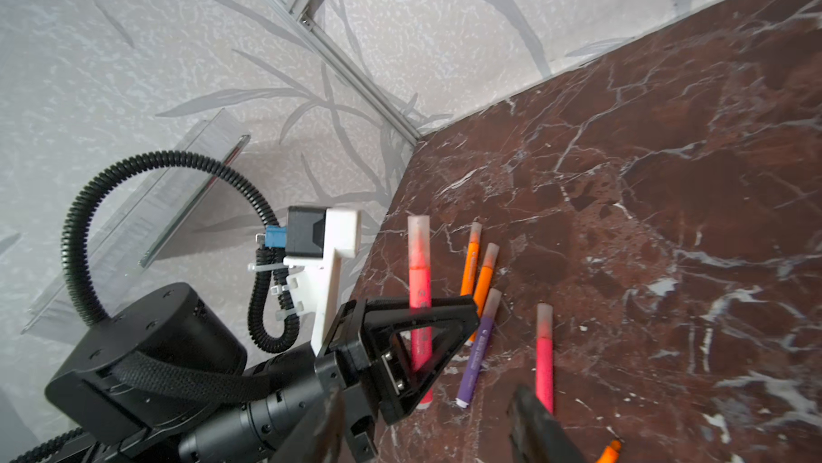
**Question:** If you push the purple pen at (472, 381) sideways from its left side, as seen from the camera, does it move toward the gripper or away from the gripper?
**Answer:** away from the gripper

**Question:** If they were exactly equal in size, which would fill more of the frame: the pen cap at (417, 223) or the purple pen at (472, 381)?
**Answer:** the pen cap

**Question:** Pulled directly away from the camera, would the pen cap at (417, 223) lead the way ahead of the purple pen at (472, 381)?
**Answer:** no

